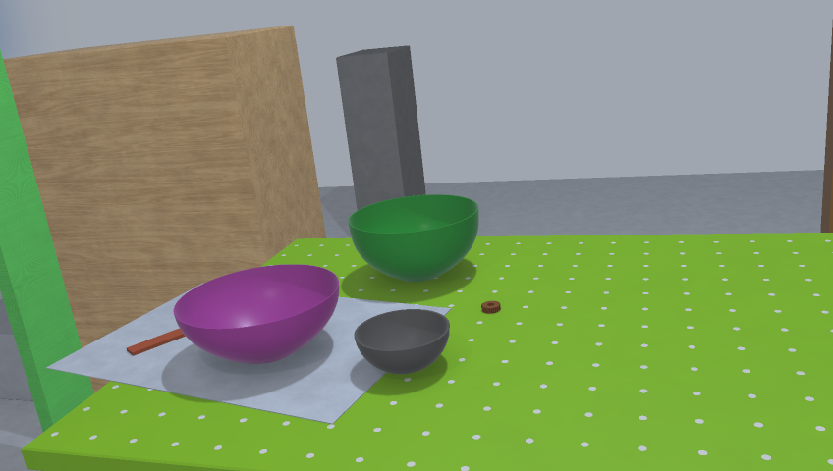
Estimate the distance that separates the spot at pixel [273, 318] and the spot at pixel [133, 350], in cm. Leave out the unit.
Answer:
19.6
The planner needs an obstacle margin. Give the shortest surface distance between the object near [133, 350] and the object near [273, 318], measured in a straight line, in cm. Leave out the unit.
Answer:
6.9
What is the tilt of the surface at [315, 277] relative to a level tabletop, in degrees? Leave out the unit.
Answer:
76
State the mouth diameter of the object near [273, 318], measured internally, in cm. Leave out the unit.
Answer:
21.1
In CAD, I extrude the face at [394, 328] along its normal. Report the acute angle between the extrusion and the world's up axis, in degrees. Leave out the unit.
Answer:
65
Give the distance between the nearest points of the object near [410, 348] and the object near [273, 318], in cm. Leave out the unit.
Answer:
4.4
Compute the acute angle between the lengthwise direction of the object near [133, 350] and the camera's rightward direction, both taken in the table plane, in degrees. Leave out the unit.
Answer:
40
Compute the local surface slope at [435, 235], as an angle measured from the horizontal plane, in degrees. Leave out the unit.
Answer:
88
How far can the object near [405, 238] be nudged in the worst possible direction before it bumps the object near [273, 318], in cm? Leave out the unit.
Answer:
10.1
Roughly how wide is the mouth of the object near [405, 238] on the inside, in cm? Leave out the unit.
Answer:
20.4
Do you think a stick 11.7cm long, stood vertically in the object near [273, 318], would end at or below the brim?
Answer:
no
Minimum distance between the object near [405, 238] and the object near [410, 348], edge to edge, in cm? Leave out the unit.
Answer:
15.6
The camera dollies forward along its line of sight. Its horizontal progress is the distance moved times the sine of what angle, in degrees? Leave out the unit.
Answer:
72
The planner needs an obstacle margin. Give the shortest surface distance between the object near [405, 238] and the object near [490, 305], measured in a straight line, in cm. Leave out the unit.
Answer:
10.3
